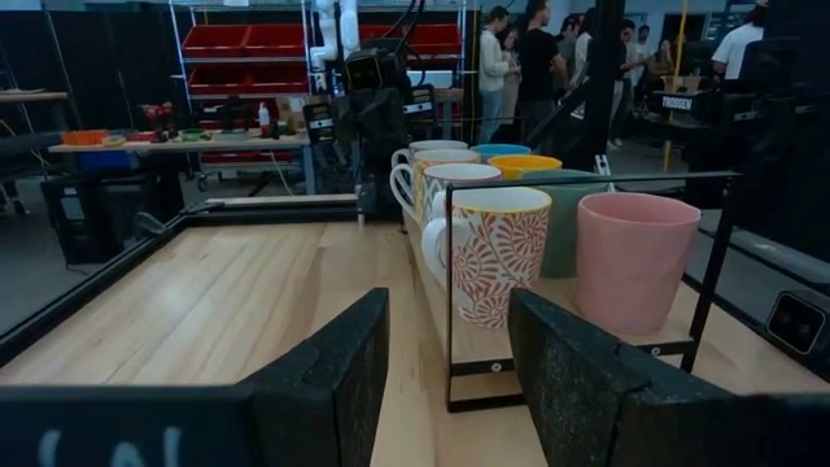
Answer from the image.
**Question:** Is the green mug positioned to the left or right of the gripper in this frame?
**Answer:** Hmm, right.

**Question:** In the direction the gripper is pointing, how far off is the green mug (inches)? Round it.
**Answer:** 11in.

